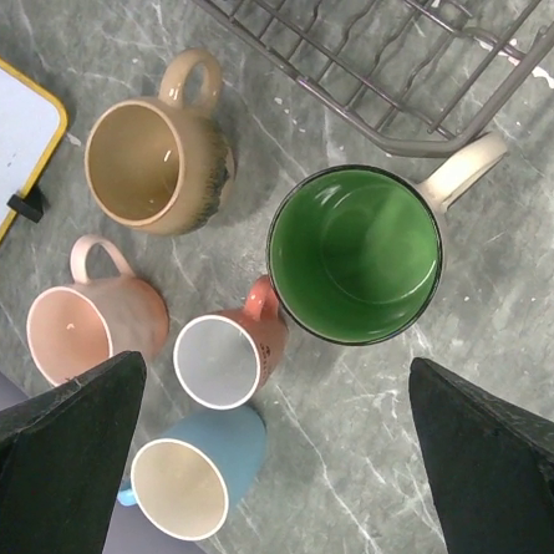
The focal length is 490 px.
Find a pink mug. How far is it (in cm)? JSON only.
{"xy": [228, 349], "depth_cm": 41.0}
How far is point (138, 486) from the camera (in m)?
0.374
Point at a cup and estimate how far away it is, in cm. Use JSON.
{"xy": [159, 167], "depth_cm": 40.7}
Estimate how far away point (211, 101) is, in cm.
36.8
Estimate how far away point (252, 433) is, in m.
0.412
